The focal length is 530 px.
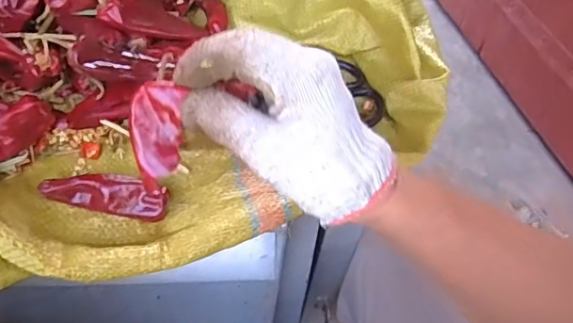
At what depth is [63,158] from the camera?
1.295ft

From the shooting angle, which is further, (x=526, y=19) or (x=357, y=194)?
(x=526, y=19)

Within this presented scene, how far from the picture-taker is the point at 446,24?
161.1cm

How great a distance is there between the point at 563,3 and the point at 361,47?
920mm

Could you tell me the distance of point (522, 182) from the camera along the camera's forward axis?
128.0 cm

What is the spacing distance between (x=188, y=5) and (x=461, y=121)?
0.999 meters

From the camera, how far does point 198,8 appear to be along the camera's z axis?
1.733 ft

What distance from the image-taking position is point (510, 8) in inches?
53.70

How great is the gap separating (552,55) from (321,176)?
1.187 meters

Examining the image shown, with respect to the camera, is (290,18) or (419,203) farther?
(290,18)

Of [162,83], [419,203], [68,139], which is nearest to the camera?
[162,83]

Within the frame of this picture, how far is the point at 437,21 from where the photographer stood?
1.641 meters

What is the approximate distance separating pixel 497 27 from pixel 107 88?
1265 millimetres

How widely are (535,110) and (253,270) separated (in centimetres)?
110.1

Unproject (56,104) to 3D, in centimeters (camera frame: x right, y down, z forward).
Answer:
(-18.2, -4.5, 41.1)

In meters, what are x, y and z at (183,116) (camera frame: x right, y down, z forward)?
(-0.054, -0.023, 0.272)

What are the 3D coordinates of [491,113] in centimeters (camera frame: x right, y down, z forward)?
(52.3, -12.4, 138.9)

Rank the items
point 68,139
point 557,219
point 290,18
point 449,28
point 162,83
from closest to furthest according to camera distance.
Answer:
point 162,83, point 68,139, point 290,18, point 557,219, point 449,28

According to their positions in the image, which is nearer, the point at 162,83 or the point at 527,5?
the point at 162,83

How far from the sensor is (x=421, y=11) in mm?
567

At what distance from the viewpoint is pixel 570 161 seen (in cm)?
124.7

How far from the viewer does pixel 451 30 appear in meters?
1.596

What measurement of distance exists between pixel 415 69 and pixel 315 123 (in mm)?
255
